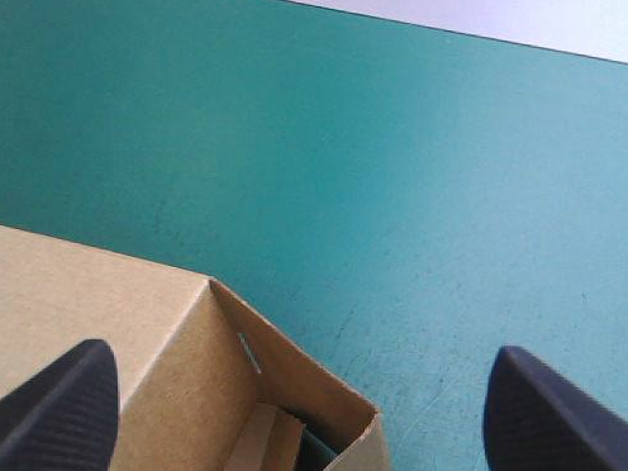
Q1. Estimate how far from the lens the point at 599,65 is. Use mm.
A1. 533 mm

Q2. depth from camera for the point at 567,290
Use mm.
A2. 455 mm

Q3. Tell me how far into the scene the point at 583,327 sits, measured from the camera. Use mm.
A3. 442 mm

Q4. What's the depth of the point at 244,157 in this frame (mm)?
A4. 554 mm

